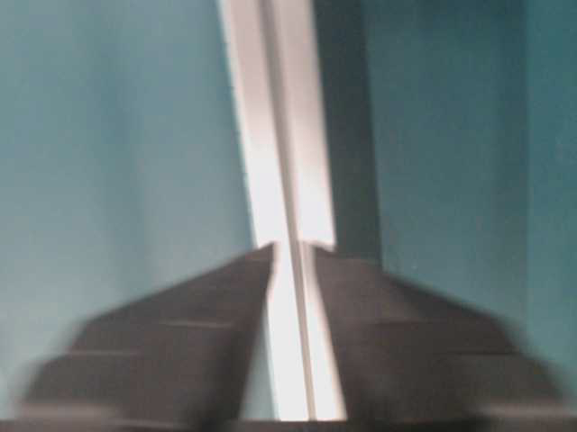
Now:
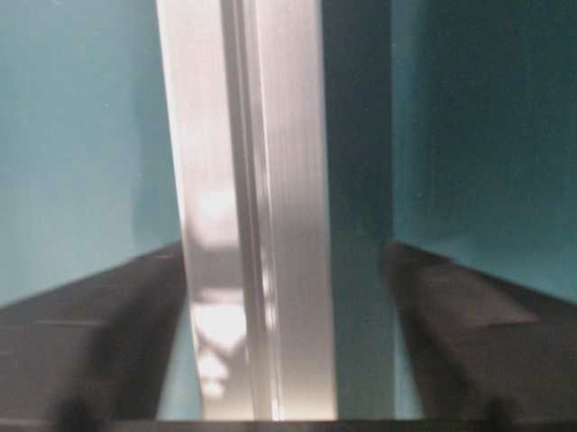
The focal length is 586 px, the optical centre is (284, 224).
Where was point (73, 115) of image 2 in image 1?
[175, 93]
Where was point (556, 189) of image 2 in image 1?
[479, 131]
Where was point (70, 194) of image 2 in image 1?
[173, 144]
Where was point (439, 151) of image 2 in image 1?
[404, 109]
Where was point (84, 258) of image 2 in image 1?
[181, 185]
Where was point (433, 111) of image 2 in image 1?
[399, 84]
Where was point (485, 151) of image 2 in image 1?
[433, 108]
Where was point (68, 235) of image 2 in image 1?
[171, 170]
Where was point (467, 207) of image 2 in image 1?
[423, 145]
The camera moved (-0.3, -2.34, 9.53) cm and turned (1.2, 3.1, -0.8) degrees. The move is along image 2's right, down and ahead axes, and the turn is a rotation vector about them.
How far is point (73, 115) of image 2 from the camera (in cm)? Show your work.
Same point in image 1: (175, 93)
Lens distortion: small
Without the rotation = (175, 93) rotated by (-1.2, -3.1, 0.8) degrees = (144, 103)
Parallax in x = 144 - 73 = 71 px
Pixels from centre = 144 - 284 = -140 px
Depth = (focal length × move right - pixels from centre × move ahead) / parallax = (586 × (-0.3) - (-140) × 9.53) / 71 = (-175.8 - (-1334.2)) / 71 = 1158.4 / 71 = 16.3 cm
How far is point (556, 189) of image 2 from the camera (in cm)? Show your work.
Same point in image 1: (479, 131)
Lens distortion: small
Without the rotation = (479, 131) rotated by (-1.2, -3.1, 0.8) degrees = (445, 147)
Parallax in x = 445 - 556 = -111 px
Pixels from centre = 445 - 284 = 161 px
Depth = (focal length × move right - pixels from centre × move ahead) / parallax = (586 × (-0.3) - 161 × 9.53) / (-111) = (-175.8 - 1534.33) / (-111) = -1710.13 / (-111) = 15.4 cm
